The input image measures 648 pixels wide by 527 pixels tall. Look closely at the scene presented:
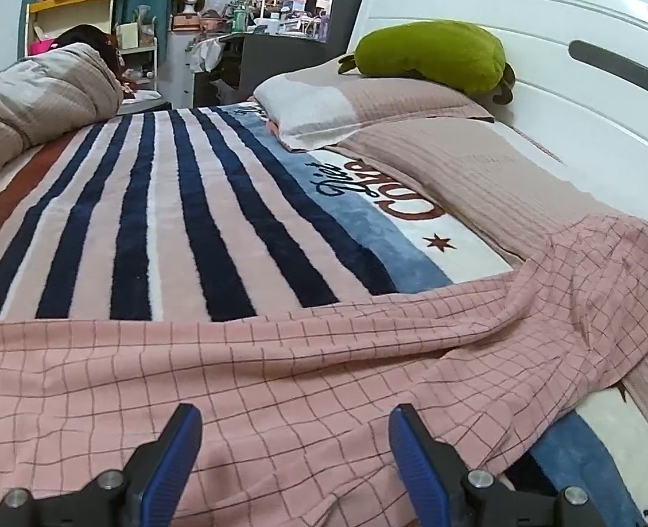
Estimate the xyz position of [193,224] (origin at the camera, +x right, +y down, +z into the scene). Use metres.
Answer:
(-0.133, -0.043, 0.344)

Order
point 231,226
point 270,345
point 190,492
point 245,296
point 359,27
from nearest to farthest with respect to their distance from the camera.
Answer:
point 190,492
point 270,345
point 245,296
point 231,226
point 359,27

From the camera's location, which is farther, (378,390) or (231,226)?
(231,226)

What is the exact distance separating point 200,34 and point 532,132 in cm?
238.7

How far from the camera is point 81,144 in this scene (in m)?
0.602

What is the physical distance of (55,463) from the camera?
10.7 centimetres

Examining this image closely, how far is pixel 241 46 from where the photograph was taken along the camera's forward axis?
1152mm

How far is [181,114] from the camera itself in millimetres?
889

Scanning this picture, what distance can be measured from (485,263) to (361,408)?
258 mm

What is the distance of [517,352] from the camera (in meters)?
0.222

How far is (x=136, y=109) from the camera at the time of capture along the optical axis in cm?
134.3

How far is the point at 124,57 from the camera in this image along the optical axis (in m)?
1.845

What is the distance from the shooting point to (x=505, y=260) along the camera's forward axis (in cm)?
37.2

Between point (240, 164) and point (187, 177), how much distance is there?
0.314 ft

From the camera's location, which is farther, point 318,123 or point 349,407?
point 318,123

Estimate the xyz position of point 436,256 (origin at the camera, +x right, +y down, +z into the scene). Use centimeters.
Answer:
(11.8, -1.0, 35.7)

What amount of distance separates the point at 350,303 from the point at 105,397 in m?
0.177
